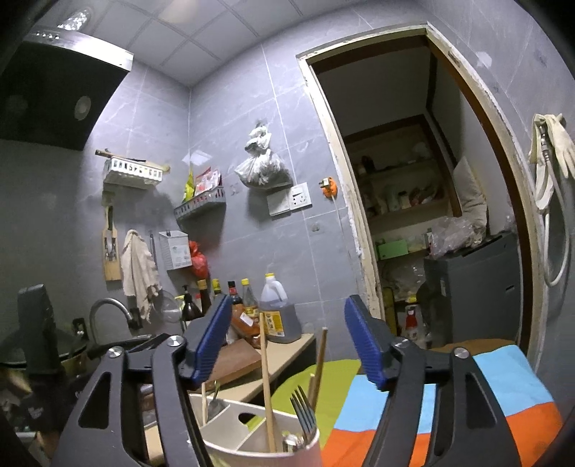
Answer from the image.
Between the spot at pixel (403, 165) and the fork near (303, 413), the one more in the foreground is the fork near (303, 413).
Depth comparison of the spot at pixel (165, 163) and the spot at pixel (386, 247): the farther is the spot at pixel (386, 247).
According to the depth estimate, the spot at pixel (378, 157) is 185.1 cm from the camera.
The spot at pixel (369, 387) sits 31.1 cm from the camera.
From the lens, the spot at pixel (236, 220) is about 92.3 cm away.
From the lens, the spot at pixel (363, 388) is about 31.4 cm away.
